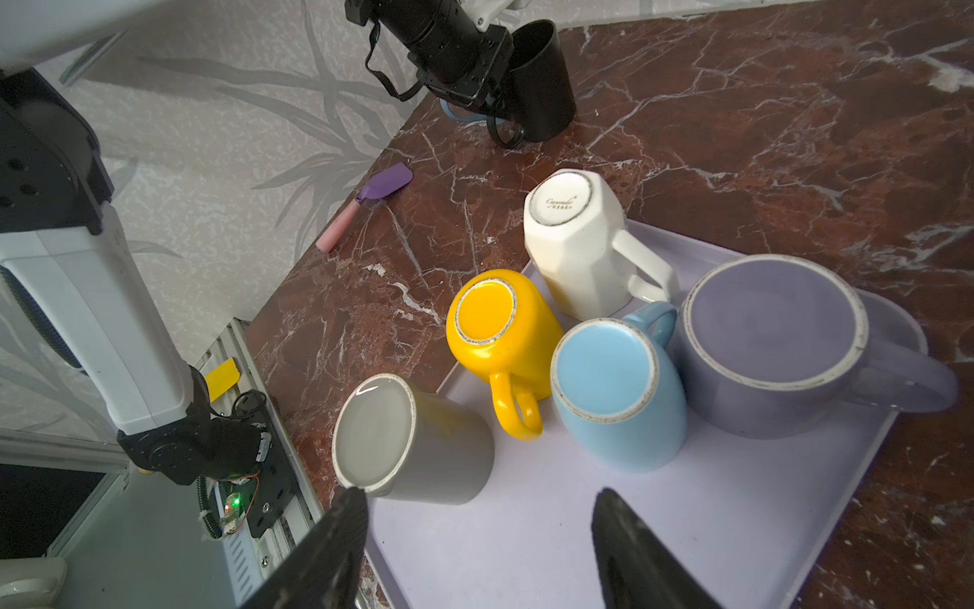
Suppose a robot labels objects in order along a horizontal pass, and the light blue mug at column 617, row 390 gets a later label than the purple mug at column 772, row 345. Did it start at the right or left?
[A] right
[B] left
A

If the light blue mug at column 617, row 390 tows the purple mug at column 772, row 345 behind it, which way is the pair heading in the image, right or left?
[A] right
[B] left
B

